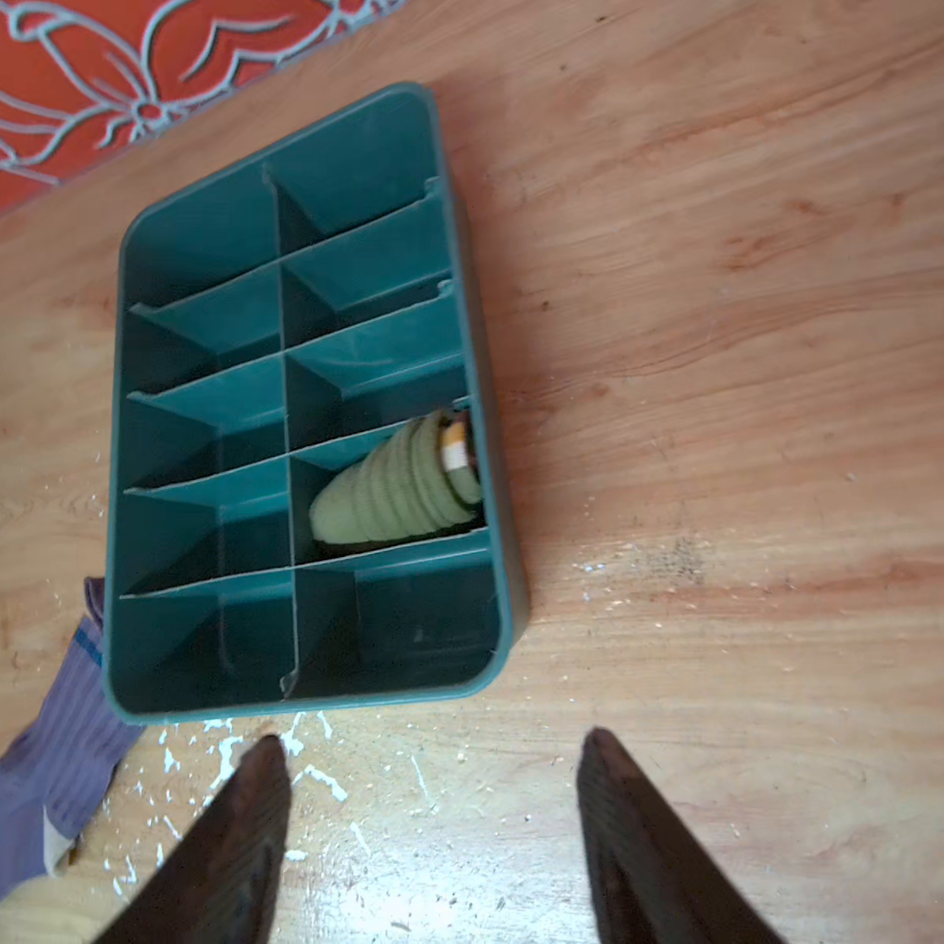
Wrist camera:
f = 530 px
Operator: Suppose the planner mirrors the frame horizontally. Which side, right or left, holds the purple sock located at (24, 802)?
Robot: right
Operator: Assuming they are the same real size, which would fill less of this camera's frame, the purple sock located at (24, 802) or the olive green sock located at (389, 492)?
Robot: the purple sock
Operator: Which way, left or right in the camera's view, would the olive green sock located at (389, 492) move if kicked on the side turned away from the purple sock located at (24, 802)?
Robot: left
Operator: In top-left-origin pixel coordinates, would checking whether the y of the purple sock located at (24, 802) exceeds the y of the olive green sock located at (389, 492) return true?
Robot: yes
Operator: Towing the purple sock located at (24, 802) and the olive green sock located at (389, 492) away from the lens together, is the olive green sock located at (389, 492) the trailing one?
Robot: yes
